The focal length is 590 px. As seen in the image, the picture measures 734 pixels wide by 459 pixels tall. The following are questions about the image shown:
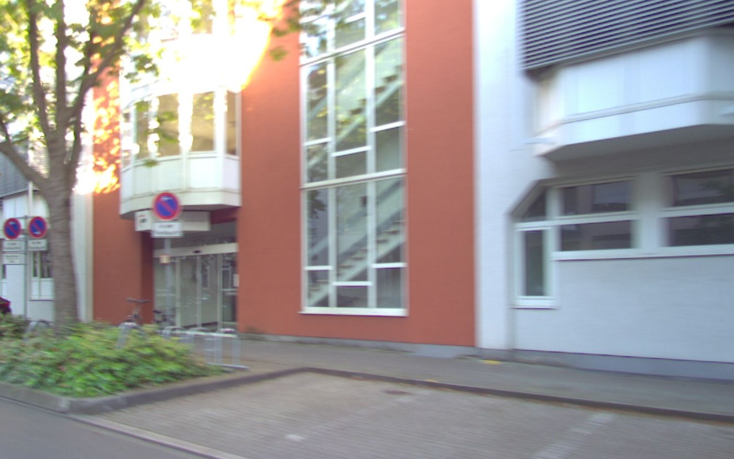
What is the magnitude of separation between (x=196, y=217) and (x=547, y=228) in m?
8.75

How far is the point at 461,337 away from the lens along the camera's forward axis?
1131 centimetres

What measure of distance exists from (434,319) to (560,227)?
278 centimetres

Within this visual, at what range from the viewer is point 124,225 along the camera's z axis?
1747cm

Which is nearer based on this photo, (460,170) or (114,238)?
(460,170)

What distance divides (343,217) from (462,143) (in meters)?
4.50

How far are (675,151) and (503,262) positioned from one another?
294cm

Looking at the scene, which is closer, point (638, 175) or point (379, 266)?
point (638, 175)

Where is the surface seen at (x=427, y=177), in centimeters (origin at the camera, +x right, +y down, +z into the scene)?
(114, -96, 1191)

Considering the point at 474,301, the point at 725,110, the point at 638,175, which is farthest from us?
the point at 474,301

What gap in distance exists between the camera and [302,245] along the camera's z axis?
13.6 meters

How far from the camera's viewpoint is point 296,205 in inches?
539

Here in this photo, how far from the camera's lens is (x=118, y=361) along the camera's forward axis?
24.4ft

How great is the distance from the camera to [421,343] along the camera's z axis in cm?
1170

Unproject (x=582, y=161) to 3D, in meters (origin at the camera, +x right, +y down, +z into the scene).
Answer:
(3.41, -1.03, 10.15)

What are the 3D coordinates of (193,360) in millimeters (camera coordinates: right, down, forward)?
(-2672, 1956, 8687)

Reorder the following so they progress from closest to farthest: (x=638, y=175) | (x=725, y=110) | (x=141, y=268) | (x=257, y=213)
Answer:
(x=725, y=110)
(x=638, y=175)
(x=257, y=213)
(x=141, y=268)

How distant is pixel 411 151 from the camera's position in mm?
14236

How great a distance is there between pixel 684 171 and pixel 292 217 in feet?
25.0

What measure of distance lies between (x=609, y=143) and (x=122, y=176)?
12.0 metres

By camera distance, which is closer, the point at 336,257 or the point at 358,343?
the point at 358,343

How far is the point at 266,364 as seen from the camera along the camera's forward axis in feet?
33.3

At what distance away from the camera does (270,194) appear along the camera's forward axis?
46.4 feet
